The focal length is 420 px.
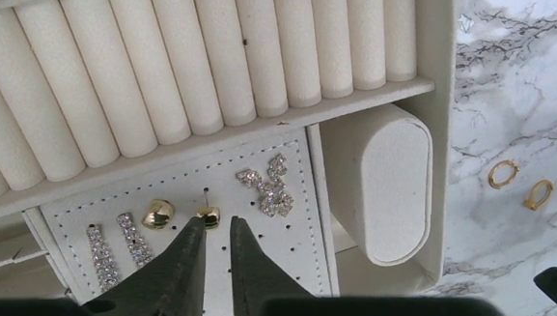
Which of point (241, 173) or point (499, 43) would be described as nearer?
point (241, 173)

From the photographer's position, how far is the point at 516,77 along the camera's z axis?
28.1cm

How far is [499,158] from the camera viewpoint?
1.011ft

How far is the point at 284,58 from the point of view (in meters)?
0.155

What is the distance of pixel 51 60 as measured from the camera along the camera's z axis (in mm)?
127

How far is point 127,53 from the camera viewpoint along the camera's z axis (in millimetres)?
137

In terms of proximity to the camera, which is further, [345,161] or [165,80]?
[345,161]

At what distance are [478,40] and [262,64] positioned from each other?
0.549ft

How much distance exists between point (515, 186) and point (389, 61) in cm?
21.6

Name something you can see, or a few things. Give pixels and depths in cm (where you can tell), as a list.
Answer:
- oval cushion (385,183): 17.1 cm
- gold stud (209,216)

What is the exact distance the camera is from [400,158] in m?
0.168

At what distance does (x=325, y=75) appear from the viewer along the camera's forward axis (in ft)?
0.530

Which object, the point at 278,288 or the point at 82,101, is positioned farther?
the point at 82,101

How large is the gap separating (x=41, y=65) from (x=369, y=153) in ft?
0.387

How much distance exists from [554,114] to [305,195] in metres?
0.228

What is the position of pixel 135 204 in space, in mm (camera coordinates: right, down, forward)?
(-53, 17, 150)

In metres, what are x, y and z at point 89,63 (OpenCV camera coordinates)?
(-0.062, -0.031, 0.132)

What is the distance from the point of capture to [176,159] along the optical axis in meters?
0.148
